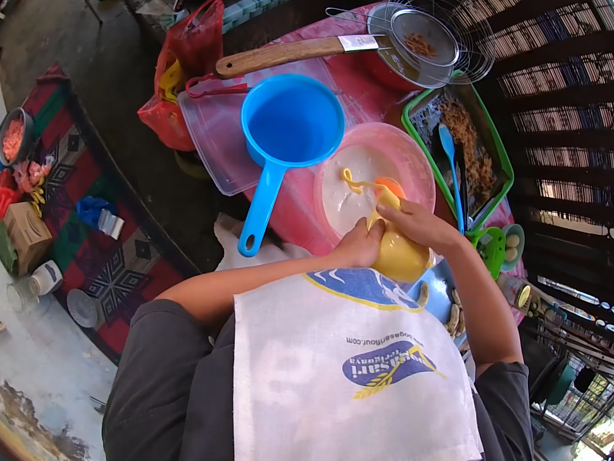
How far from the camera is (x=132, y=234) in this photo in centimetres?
104.2

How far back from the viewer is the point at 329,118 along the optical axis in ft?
1.190

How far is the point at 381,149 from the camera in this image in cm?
47.8

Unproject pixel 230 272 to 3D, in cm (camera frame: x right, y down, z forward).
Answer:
(-9.0, 5.0, 29.5)

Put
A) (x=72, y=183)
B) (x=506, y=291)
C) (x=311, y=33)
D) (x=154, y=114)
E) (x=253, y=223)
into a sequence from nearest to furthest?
(x=253, y=223) → (x=154, y=114) → (x=311, y=33) → (x=506, y=291) → (x=72, y=183)

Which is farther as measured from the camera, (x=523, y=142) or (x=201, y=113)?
(x=523, y=142)

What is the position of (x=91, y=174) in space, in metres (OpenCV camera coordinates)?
(-1.050, -0.272, 0.913)

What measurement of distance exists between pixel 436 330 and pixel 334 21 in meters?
0.608

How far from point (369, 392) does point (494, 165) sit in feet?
2.328

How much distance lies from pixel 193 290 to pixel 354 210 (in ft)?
1.096

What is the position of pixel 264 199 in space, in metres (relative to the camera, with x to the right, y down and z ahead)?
(-0.051, -0.037, 0.310)

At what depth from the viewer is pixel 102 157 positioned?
92.6 centimetres

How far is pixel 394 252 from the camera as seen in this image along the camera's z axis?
0.333 meters

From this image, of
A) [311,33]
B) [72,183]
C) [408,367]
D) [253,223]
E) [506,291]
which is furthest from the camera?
[72,183]

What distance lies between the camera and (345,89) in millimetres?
466

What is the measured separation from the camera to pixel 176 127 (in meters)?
0.438

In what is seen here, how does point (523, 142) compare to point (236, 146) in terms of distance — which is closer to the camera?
point (236, 146)

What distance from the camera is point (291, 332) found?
17.6cm

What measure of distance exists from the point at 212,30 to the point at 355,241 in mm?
511

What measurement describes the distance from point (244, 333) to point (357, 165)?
0.392m

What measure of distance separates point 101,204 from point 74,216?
18.7 cm

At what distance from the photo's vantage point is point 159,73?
40.9 centimetres

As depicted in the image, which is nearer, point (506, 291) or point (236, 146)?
point (236, 146)
